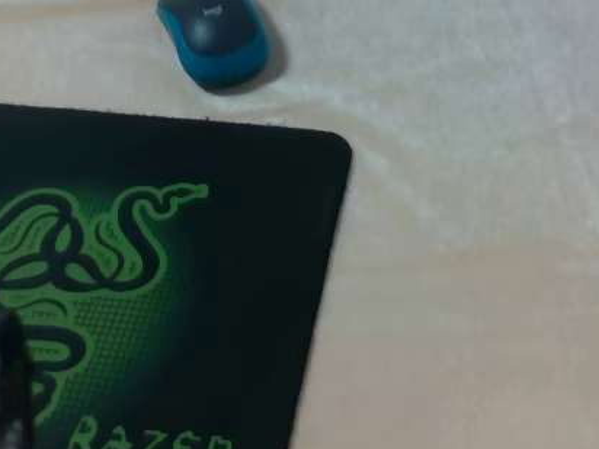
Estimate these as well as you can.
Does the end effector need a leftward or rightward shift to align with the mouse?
left
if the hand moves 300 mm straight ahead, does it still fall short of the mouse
yep
